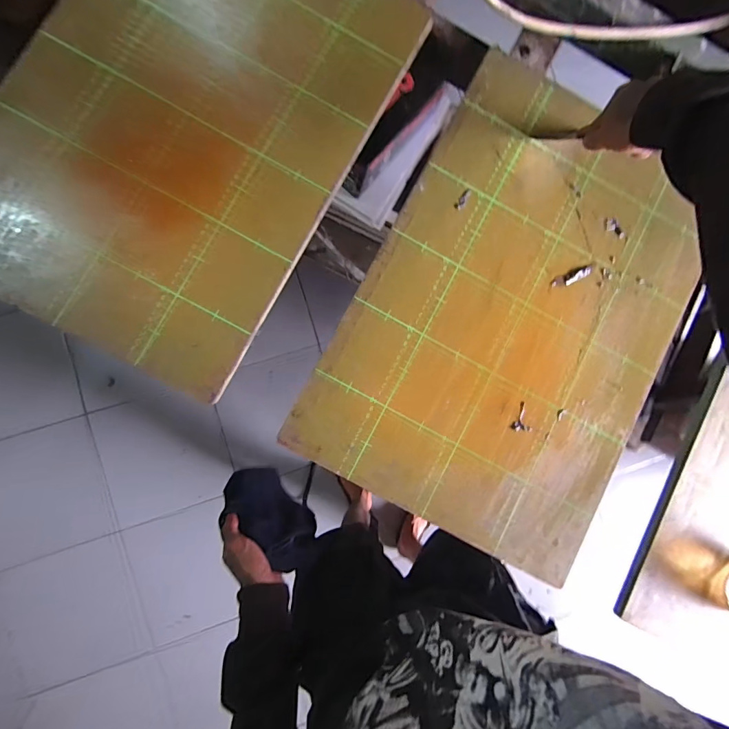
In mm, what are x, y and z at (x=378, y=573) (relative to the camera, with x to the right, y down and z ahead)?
(21, 306, 571)

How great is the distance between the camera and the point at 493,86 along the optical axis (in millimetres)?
526

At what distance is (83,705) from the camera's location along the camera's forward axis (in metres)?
1.234

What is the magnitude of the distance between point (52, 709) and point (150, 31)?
1788 millimetres

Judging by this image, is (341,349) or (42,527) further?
(42,527)

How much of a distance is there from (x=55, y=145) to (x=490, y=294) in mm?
559

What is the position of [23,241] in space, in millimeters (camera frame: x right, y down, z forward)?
(-393, -142, 451)

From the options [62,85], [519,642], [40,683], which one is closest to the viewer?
[519,642]

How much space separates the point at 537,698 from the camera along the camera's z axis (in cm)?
26.1

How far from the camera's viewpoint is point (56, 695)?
4.038ft

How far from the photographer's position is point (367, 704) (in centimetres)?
35.9

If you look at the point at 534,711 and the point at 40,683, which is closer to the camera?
the point at 534,711

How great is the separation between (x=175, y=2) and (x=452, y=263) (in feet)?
1.554

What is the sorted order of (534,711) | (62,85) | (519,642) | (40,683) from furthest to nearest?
(40,683) → (62,85) → (519,642) → (534,711)

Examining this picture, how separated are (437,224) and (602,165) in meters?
0.240

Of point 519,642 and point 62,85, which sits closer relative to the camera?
point 519,642

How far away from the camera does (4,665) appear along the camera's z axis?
4.002 feet

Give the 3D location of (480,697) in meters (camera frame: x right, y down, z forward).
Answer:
(0.090, 0.258, 0.303)

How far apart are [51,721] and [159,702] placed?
11.78 inches

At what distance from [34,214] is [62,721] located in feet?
5.138

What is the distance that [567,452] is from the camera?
1.646 ft

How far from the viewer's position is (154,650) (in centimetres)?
135.7

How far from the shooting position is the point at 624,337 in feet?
1.702
